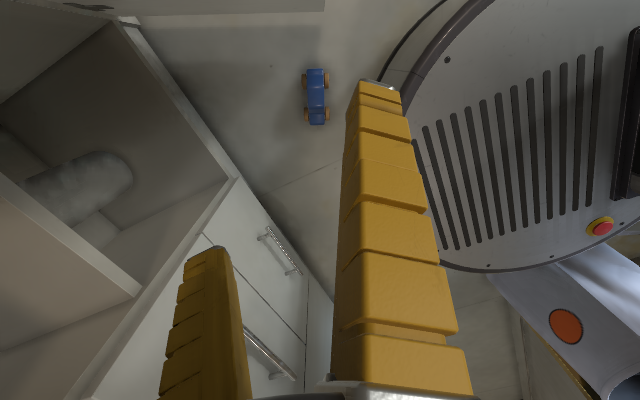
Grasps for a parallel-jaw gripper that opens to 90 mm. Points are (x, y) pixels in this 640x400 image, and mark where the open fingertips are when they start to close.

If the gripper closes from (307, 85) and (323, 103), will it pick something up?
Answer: No

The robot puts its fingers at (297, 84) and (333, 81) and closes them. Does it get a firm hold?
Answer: Yes

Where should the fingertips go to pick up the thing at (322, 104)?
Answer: [[303, 99], [328, 98]]

